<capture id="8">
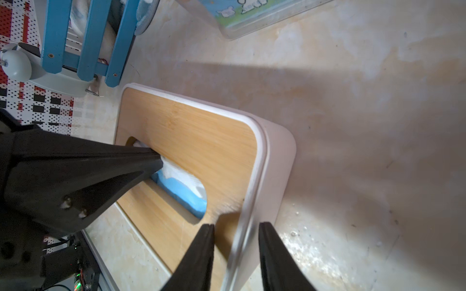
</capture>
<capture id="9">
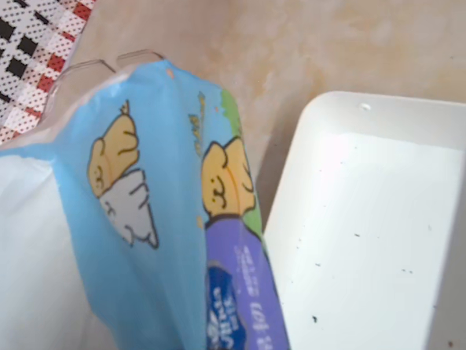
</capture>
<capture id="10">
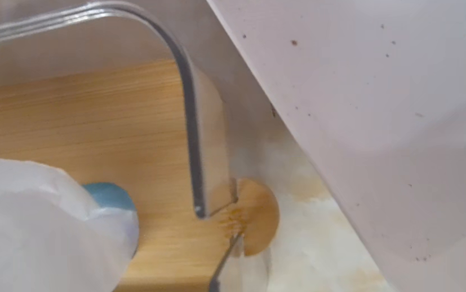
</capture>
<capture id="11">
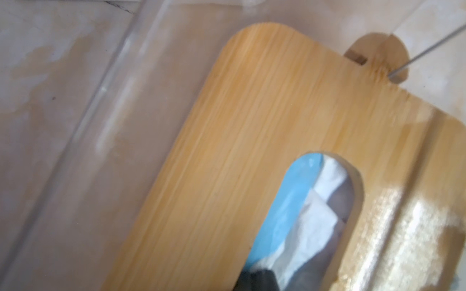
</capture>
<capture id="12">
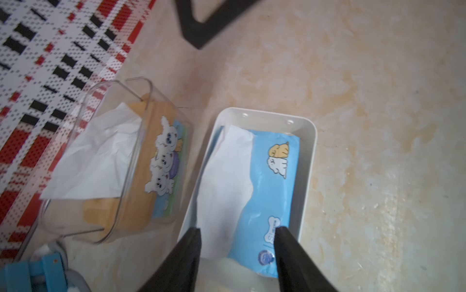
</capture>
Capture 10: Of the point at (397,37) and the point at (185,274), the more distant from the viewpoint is the point at (397,37).
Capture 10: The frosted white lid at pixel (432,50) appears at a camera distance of 0.17 m.
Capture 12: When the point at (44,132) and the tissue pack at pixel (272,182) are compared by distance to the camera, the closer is the tissue pack at pixel (272,182).
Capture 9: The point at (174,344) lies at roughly 0.10 m from the camera.
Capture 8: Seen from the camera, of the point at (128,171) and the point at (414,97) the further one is the point at (128,171).
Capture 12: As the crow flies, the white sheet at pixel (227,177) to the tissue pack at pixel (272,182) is 0.05 m.
